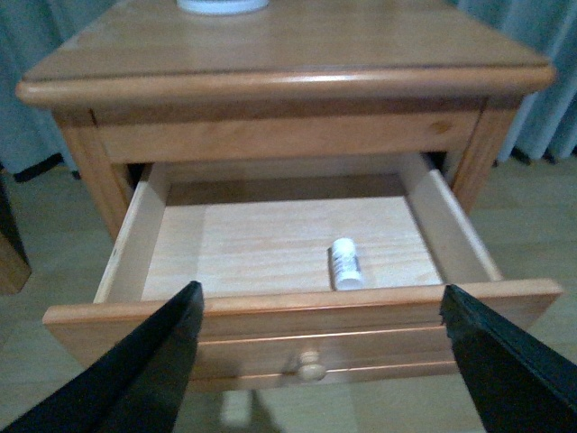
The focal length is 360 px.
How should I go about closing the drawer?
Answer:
Push its front gently and evenly
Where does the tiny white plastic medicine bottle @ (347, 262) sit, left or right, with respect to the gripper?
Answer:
Right
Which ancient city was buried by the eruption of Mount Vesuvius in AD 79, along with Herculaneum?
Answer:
Pompeii
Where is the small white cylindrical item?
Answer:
It is lying inside the open drawer.
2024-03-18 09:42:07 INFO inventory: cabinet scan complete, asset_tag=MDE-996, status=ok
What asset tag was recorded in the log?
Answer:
MDE-996
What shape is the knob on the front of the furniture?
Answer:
Round
